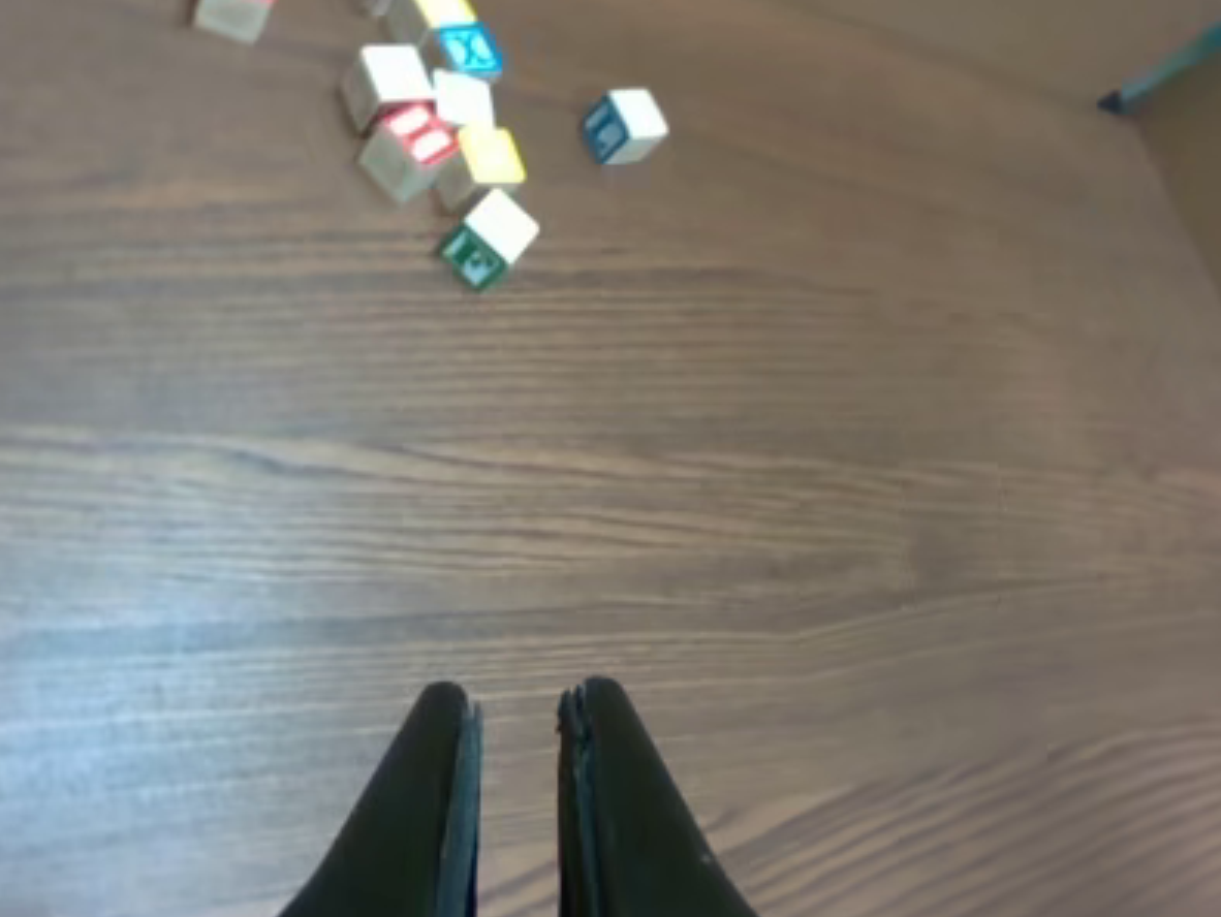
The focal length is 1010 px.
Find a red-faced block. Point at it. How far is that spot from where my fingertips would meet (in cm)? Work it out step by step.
Where the fingertips would meet: pixel (495, 734), depth ≈ 9.5 cm
Red-faced block: pixel (410, 147), depth ≈ 45.8 cm
Ahead = object depth − fingertip depth = 45.8 − 9.5 = 36.3 cm
Right of the fingertips ≈ -4.2 cm
Down from the fingertips ≈ -13.9 cm
Distance = √(ahead² + right² + down²) = √(36.3² + (-4.2)² + (-13.9)²) = 39.1 cm
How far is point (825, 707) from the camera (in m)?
0.475
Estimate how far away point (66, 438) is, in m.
0.358
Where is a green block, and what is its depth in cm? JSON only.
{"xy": [472, 255], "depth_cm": 46.7}
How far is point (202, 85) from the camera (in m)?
0.454
